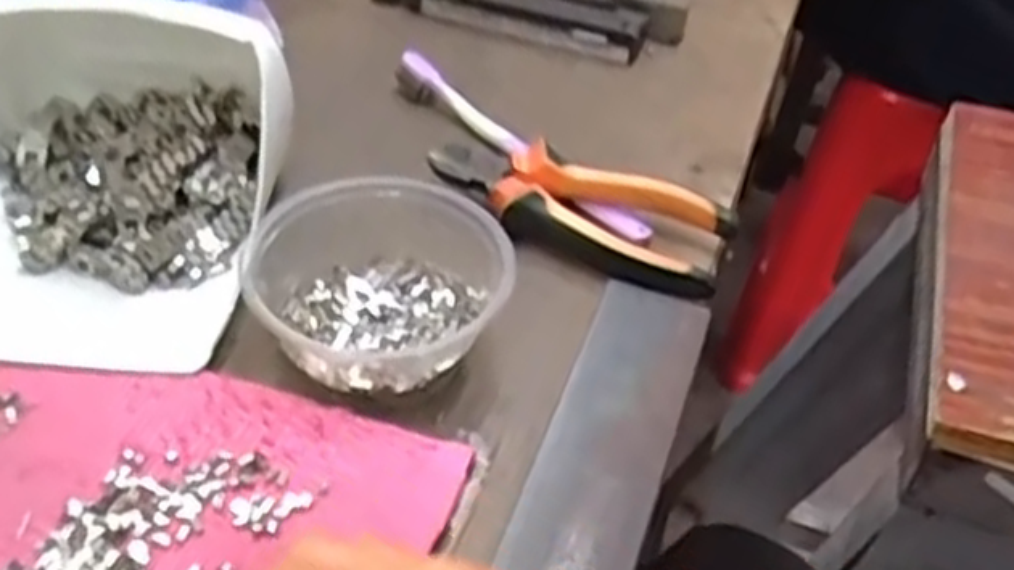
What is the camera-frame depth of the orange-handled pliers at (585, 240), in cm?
53.1
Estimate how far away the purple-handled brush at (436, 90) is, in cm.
57.7
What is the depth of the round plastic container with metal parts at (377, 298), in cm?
46.3
